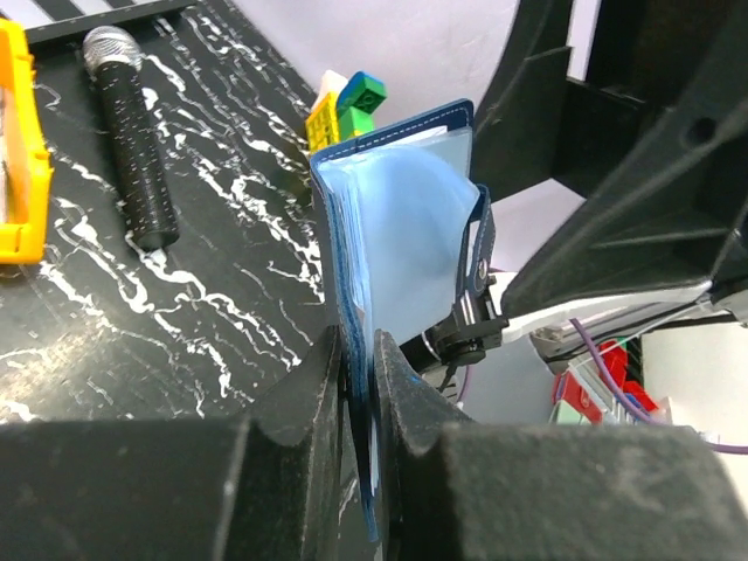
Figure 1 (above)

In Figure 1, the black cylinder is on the left.
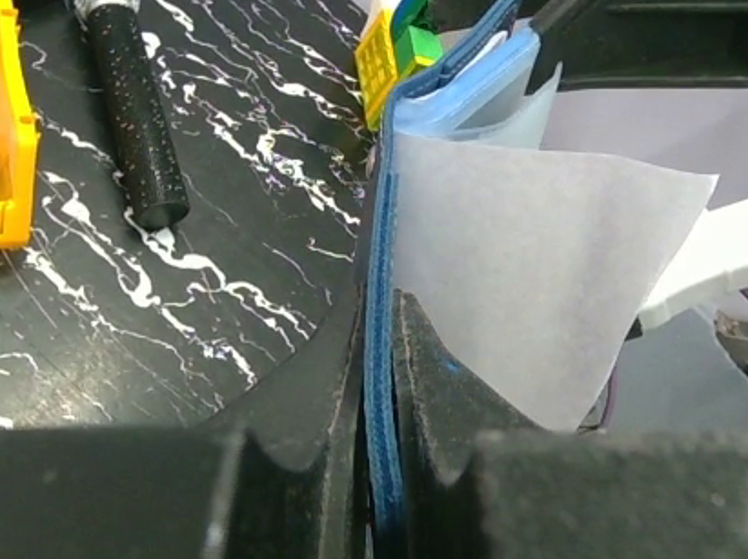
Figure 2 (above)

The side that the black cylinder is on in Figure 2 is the left.
